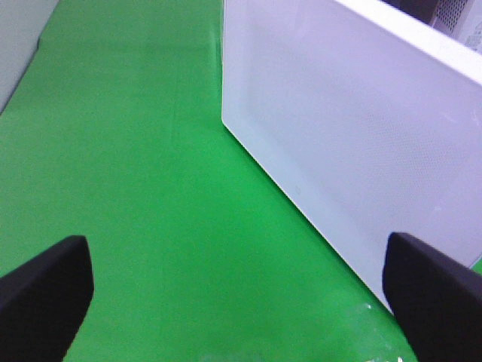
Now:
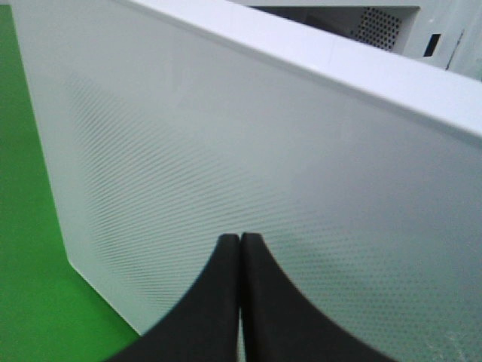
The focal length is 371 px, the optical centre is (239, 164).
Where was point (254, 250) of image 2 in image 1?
on the gripper
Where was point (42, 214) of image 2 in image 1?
[204, 89]
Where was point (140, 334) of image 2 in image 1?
[255, 158]
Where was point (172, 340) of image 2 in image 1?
on the gripper
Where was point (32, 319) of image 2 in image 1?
[197, 140]
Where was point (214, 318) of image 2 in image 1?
on the gripper
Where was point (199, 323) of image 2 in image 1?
on the gripper
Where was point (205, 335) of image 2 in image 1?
on the gripper
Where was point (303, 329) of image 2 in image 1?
on the gripper
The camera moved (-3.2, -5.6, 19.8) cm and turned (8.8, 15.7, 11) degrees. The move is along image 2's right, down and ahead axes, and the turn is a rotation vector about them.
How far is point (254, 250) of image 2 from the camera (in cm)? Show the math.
Match in image 1: it moves with the camera, so can't triangulate
Depth by eye ≈ 10.3 cm
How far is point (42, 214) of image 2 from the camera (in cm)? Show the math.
Match in image 1: (204, 89)
Lens distortion: small
With the camera's turn undone = (204, 89) rotated by (-8.8, -15.7, -11) degrees = (89, 162)
Shift in y = 162 − 214 = -52 px
Pixels from centre = 162 − 164 = -2 px
Depth = (focal length × move down − pixels from centre × move ahead) / shift = (371 × (-5.6) − (-2) × 19.8) / (-52) = (-2077.6 − (-39.6)) / (-52) = -2038 / (-52) = 39.2 cm
